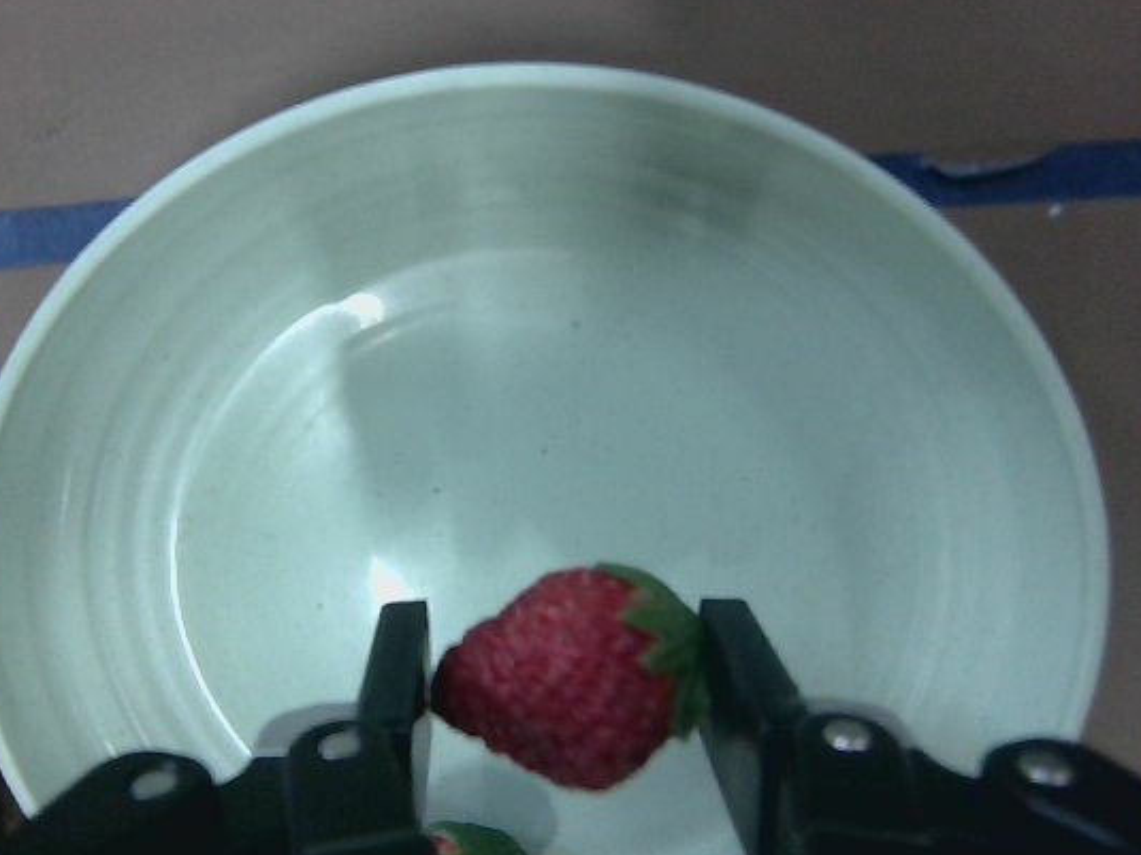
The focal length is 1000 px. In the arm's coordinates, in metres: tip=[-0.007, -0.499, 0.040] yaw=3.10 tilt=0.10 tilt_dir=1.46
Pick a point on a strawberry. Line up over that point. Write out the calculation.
Strawberry: at (581, 676)
Where the gripper would land: (569, 654)
Error right in the image ≈ 0.001 m
Error up in the image ≈ 0.011 m, ignoring height (the point only appears below the landing spot because of the viewpoint)
Image right, in the arm's axes = (cos(yaw), sin(yaw)) = (cos(3.10), sin(3.10)) = (-0.999, 0.042)
Image up, in the arm's axes = (-sin(yaw), cos(yaw)) = (-0.042, -0.999)
Move = error right · image right + error up · image up = 0.001 · (-0.999, 0.042) + 0.011 · (-0.042, -0.999) = (-0.001, -0.011) m
Target = tip + move = (-0.007, -0.499) + (-0.001, -0.011) = (-0.008, -0.510) m
Distance to move = √((-0.001)² + (-0.011)²) = 0.011 m
Already lined up (within 0.02 m)? 0.011 < 0.02, so yes
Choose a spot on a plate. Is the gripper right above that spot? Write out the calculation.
Plate: at (463, 331)
Where the gripper would land: (569, 654)
Error right in the image ≈ -0.017 m
Error up in the image ≈ 0.046 m
Image right, in the arm's axes = (cos(yaw), sin(yaw)) = (cos(3.10), sin(3.10)) = (-0.999, 0.042)
Image up, in the arm's axes = (-sin(yaw), cos(yaw)) = (-0.042, -0.999)
Move = error right · image right + error up · image up = -0.017 · (-0.999, 0.042) + 0.046 · (-0.042, -0.999) = (0.015, -0.047) m
Target = tip + move = (-0.007, -0.499) + (0.015, -0.047) = (0.008, -0.546) m
Distance to move = √(0.015² + (-0.047)²) = 0.049 m
Lined up (within 0.02 m)? 0.049 ≥ 0.02, so no
